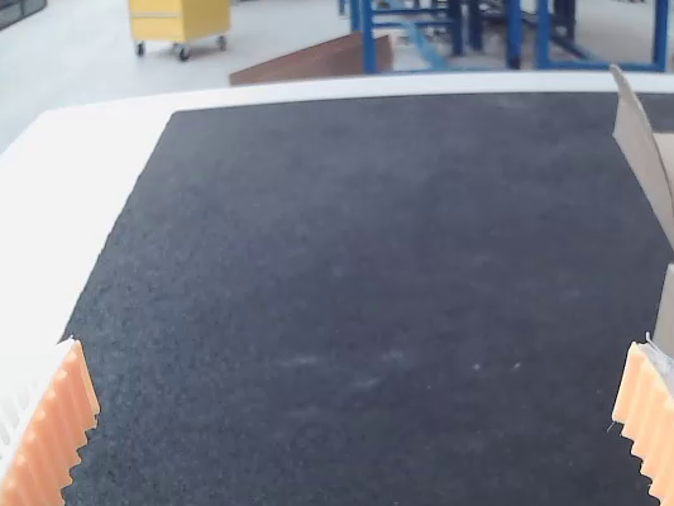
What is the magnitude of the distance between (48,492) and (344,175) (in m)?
0.573

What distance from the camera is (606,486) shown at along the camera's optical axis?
12.39 inches

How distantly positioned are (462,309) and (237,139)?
0.395m

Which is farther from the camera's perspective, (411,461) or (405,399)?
(405,399)

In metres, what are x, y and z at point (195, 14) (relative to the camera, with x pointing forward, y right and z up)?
(3.608, -0.795, 1.319)

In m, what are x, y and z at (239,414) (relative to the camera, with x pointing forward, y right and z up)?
(0.384, -0.056, -0.091)

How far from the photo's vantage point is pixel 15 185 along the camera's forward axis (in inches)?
27.76

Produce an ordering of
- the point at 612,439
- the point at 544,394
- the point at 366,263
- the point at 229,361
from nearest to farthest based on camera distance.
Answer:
the point at 612,439 < the point at 544,394 < the point at 229,361 < the point at 366,263

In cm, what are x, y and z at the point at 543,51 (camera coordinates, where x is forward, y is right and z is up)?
(291.9, 92.4, 90.9)

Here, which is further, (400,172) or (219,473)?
(400,172)

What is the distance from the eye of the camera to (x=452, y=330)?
0.442m

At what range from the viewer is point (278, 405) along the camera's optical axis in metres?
0.390

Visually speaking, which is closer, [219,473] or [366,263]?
[219,473]

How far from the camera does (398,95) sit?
2.855ft

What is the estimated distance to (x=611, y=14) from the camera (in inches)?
175.68

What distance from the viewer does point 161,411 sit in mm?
387

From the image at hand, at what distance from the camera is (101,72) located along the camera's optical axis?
153.91 inches

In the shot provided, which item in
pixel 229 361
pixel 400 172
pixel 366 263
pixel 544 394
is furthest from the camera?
pixel 400 172

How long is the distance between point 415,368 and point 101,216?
35.0 centimetres

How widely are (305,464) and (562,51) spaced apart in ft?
11.331

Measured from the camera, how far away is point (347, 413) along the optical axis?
381 mm

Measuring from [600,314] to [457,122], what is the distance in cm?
38.5

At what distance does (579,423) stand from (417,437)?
91 millimetres
